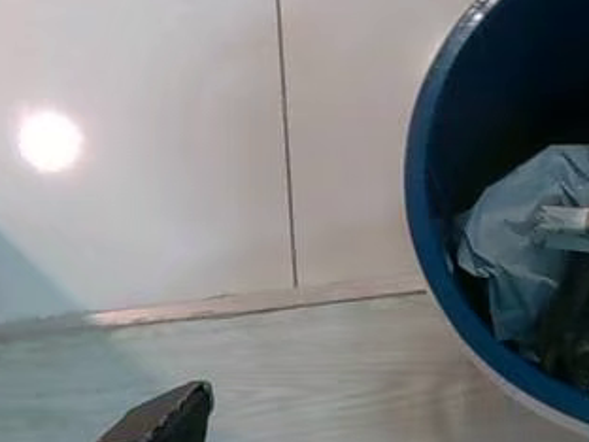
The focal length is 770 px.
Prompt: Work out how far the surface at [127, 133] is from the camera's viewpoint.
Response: 0.824 metres

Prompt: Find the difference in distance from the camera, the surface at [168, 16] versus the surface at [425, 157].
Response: 0.439 metres

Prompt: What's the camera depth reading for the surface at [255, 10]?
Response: 0.839 metres

